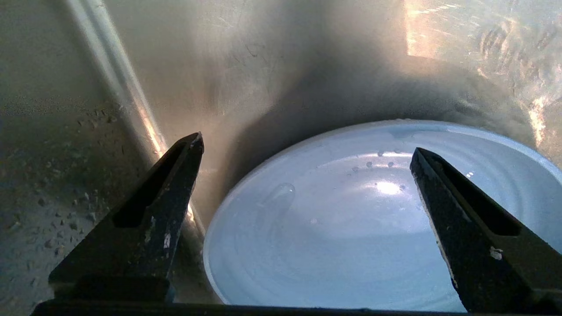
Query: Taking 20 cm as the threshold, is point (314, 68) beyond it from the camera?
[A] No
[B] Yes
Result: [A]
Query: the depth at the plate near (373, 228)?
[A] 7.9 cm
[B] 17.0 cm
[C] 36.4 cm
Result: [B]
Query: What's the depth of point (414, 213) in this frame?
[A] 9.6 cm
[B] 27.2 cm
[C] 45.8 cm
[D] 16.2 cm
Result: [D]
